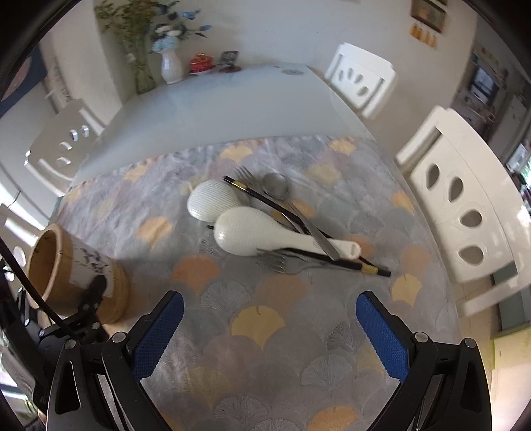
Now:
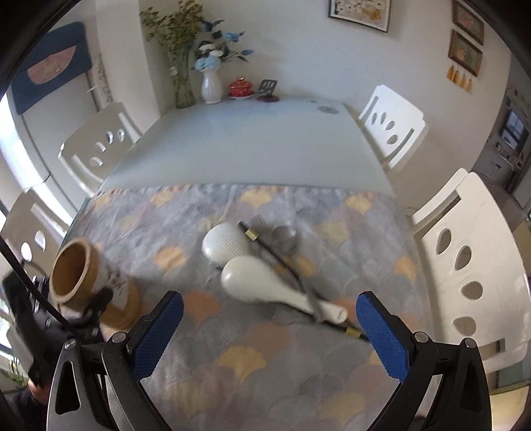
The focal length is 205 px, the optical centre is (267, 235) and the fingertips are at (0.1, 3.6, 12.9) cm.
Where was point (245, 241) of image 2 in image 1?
[233, 193]
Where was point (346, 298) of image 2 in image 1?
[352, 235]
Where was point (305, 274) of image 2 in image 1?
[305, 216]
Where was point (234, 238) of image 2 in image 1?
[221, 192]
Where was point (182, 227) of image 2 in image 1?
[162, 196]
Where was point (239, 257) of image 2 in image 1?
[230, 209]
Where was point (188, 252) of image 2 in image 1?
[173, 218]
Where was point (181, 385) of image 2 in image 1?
[194, 371]
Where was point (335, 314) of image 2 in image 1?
[348, 250]
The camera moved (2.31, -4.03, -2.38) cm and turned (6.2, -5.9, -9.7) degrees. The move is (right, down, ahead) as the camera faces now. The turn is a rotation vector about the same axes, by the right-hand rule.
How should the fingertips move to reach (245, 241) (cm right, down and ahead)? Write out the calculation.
Match in image 1: (233, 193)
Lens distortion: small
With the camera's turn undone = (233, 193) rotated by (-6.2, 5.9, 9.7) degrees = (260, 213)
Parallax in y = 213 - 241 = -28 px
Pixels from centre = 213 - 235 = -22 px
Depth = (focal length × move down - pixels from centre × move ahead) / parallax = (205 × (-4.03) - (-22) × (-2.38)) / (-28) = (-826.15 - 52.36) / (-28) = -878.51 / (-28) = 31.4 cm
Right of the camera = (x - centre x) × depth / focal length = (245 - 267) × 31.4 / 205 = -3.4 cm
Down from the camera = (y - centre y) × depth / focal length = (241 - 235) × 31.4 / 205 = 0.9 cm
Offset = (right, down, depth) - fingertips = (-3.4, 0.9, 31.4) - (0.1, 3.6, 12.9) = (-3.5, -2.7, 18.5) cm
Between the fingers? no
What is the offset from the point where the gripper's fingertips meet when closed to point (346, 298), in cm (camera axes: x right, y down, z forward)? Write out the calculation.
Match in image 1: (352, 235)
Lens distortion: too large to triangulate
Estimated depth ≈ 26.1 cm
Right of the camera ≈ 11.1 cm
Down from the camera ≈ 8.8 cm
Offset = (right, down, depth) - fingertips = (11.1, 8.8, 26.1) - (0.1, 3.6, 12.9) = (11.0, 5.2, 13.2) cm
Between the fingers? no
